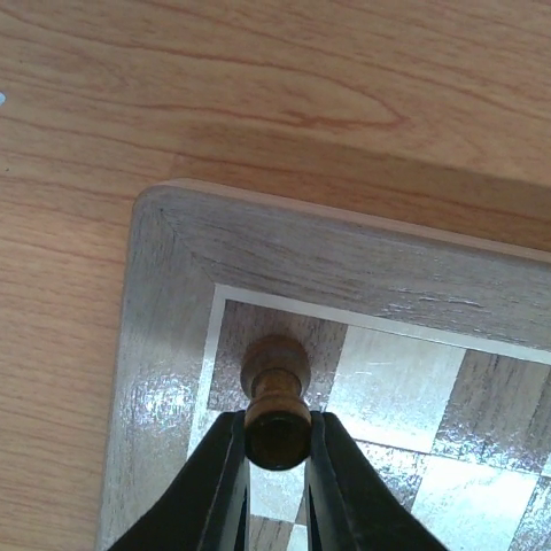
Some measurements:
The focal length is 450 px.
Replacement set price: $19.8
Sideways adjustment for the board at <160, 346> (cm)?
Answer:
left by 3.0
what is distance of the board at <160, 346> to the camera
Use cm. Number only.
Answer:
11.2
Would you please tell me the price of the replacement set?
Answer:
The replacement set costs $19.8.
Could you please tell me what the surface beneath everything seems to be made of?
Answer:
Wood, or a wood-look material
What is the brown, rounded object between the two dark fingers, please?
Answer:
A chess piece, likely a pawn
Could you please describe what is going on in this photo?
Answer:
A gripper with two dark fingers is positioned at a brown chess piece near the corner of a checkered board. The board has a greyish-brown border and rests on a light brown surface with a wood grain.
